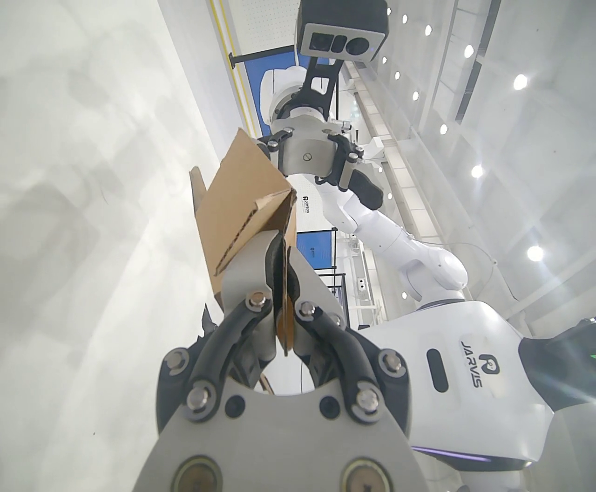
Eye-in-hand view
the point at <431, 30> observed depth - 410.4 centimeters
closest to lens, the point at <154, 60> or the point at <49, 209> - the point at <49, 209>
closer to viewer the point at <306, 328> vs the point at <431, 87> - the point at <306, 328>
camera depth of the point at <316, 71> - 22.1 centimeters
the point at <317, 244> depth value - 463.4 centimeters
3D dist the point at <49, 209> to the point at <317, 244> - 453.2 centimeters
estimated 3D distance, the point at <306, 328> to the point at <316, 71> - 25.5 centimeters
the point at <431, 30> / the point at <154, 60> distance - 645.1 centimeters
